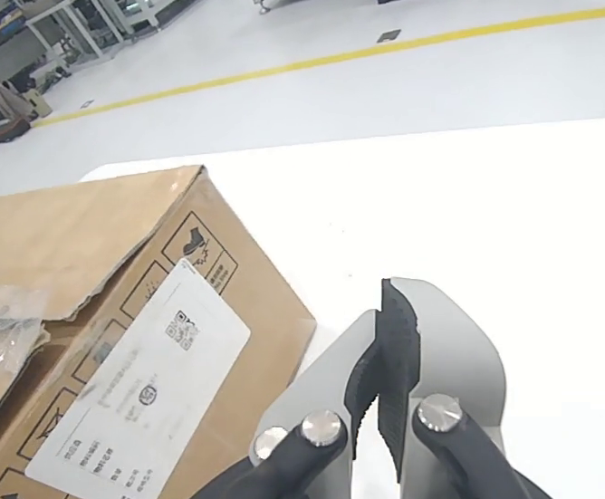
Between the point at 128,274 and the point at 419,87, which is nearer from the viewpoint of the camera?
the point at 128,274

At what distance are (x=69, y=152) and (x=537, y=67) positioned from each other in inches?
116.56

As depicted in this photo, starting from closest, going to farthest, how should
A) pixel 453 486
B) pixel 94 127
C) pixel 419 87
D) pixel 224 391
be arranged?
pixel 453 486
pixel 224 391
pixel 419 87
pixel 94 127

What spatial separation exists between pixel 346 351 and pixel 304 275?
32.0cm

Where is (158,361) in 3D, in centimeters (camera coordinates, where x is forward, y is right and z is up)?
(24.0, -7.7, -6.0)

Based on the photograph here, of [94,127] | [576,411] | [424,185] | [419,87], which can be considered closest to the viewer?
[576,411]

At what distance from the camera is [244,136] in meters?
2.284

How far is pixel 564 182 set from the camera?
1.164 ft

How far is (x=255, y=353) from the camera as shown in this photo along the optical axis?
0.985ft

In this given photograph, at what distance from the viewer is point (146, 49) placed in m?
4.488

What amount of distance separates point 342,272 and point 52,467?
0.867 feet

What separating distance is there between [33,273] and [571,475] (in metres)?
0.320

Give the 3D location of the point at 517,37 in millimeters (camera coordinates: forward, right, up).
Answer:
(1877, 929, 946)

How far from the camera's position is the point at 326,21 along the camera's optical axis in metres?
2.987

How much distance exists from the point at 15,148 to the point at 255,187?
413.4 centimetres

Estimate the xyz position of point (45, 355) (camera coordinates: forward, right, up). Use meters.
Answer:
(0.212, -0.116, -0.048)

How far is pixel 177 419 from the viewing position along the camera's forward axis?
0.807ft

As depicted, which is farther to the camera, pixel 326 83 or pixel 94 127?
pixel 94 127

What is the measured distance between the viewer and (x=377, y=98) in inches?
78.97

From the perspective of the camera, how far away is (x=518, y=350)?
0.884 ft

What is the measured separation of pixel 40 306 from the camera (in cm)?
23.5

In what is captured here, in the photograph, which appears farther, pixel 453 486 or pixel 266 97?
pixel 266 97

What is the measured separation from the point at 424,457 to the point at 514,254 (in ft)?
0.958
